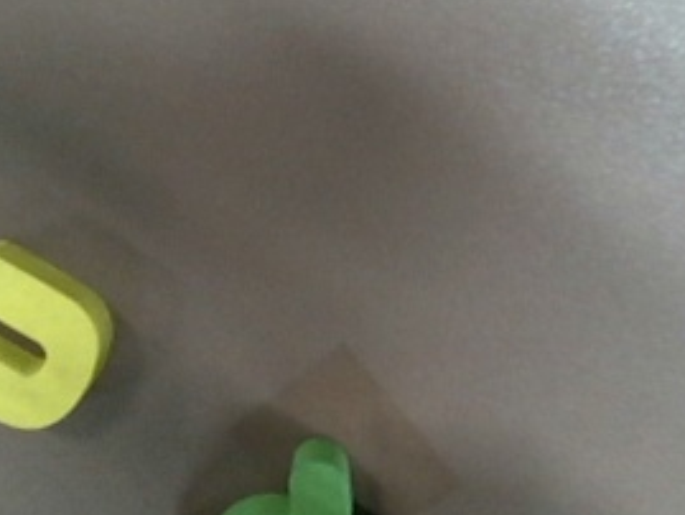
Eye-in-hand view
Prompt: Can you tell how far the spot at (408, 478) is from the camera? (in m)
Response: It's 0.156 m away.

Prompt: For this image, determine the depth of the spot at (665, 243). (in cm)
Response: I'd estimate 14.4 cm.

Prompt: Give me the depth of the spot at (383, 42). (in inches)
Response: About 5.5 in from the camera.

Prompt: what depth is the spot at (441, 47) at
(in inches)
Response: It's about 5.5 in away.

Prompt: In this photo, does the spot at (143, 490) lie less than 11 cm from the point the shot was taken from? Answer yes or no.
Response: No.

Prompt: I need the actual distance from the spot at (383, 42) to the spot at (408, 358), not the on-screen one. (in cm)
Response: About 4.7 cm.

